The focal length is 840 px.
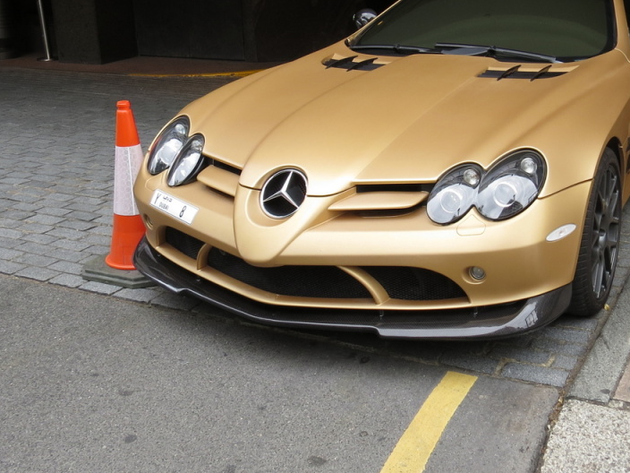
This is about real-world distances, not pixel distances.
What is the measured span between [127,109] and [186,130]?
1.33ft

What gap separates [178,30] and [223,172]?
9.63 m

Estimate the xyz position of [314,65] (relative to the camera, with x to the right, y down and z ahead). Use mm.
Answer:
(-2, -943, 4593)

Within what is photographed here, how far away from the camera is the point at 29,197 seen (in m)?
5.97

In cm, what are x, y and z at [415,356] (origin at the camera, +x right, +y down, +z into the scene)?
(42, 50, 351)

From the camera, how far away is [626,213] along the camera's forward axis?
199 inches

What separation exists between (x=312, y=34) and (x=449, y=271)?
9490 mm

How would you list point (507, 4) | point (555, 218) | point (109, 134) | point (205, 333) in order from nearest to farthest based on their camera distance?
point (555, 218) < point (205, 333) < point (507, 4) < point (109, 134)

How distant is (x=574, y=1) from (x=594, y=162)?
1727 mm

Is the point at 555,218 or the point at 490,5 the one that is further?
the point at 490,5

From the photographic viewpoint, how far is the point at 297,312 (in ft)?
11.1

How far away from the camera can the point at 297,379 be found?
341 centimetres

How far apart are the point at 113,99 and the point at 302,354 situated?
22.0ft

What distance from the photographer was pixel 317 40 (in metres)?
12.1

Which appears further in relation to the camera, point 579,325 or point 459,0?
point 459,0

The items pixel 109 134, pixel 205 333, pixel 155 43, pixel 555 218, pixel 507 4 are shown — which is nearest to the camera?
pixel 555 218

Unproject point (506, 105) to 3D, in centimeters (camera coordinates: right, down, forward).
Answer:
(85, -58, 362)

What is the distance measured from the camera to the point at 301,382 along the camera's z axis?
134 inches

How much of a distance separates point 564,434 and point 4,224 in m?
3.82

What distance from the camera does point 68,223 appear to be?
538cm

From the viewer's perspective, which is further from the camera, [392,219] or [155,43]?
[155,43]

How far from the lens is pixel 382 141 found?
11.2ft

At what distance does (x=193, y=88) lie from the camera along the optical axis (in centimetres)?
1017
